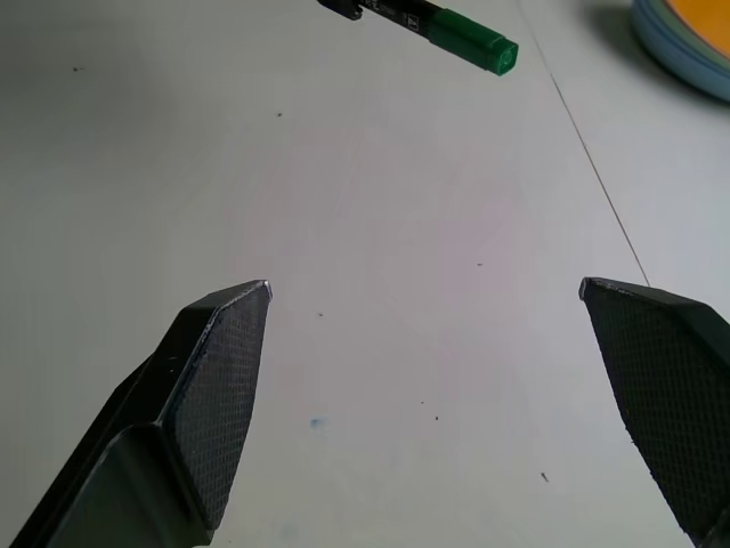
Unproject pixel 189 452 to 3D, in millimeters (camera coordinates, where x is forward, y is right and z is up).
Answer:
(62, -24, -25)

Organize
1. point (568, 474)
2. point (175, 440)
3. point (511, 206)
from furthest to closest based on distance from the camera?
point (511, 206)
point (568, 474)
point (175, 440)

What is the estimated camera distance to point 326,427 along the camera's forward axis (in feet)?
0.613

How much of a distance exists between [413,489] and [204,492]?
135 millimetres

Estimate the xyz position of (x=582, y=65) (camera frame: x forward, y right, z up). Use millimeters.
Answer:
(390, 195, 182)

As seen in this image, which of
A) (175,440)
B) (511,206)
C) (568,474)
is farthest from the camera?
(511,206)

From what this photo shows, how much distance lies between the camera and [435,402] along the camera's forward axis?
200 mm

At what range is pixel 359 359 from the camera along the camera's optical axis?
0.206 m

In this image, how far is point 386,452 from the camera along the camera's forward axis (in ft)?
0.612

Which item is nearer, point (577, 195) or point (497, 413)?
point (497, 413)

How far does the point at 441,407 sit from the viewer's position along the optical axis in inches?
7.87

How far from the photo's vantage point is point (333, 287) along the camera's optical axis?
8.77 inches

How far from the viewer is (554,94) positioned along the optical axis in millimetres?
360

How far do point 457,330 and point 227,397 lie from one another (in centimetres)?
16.1

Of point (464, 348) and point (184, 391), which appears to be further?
point (464, 348)

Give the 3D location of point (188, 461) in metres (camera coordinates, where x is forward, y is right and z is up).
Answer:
(0.062, -0.024, -0.026)

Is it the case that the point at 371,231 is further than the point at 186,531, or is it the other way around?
the point at 371,231

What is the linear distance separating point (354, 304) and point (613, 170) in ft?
0.748

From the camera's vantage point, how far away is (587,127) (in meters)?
0.343

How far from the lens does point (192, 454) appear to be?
6.3cm

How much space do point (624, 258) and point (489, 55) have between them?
0.577 ft

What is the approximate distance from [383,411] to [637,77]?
1.291 ft

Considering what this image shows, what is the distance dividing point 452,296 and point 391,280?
0.106 ft
